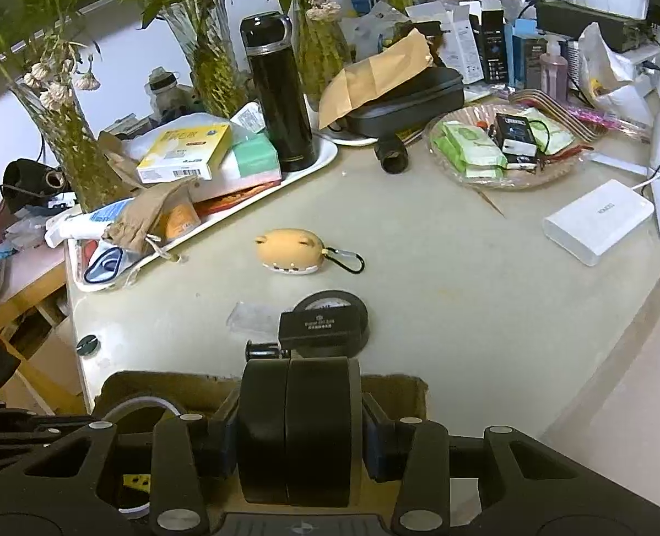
I want to know how far point x=565, y=325 is from the camera. Use millimetres.
332 mm.
If you measured straight from point x=565, y=325 to the cluttered white tray at pixel x=307, y=166 with a ruler, what would you get in millimetres?
419 mm.
How much distance separates the camera from the cluttered white tray at pixel x=307, y=166 in millimetres?
603 mm.
Along the viewing direction, how far away is point x=139, y=220 in millimetres?
464 mm.
i need the depth for the black disc at pixel x=299, y=439
Use millimetres.
99 mm.
Would you say point x=101, y=230 or point x=100, y=76 is farther from the camera?
Point x=100, y=76.
